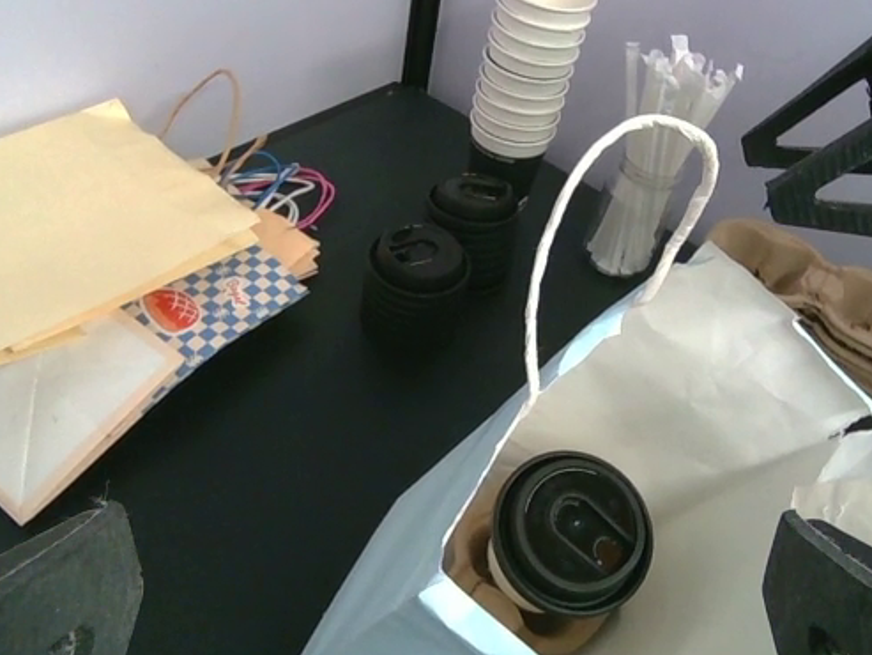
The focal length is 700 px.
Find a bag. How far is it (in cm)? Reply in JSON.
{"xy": [697, 386], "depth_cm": 36.1}
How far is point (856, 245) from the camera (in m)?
0.738
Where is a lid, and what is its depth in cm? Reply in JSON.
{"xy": [418, 259], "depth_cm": 58.0}
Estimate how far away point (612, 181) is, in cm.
68.4
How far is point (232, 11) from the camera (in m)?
0.711
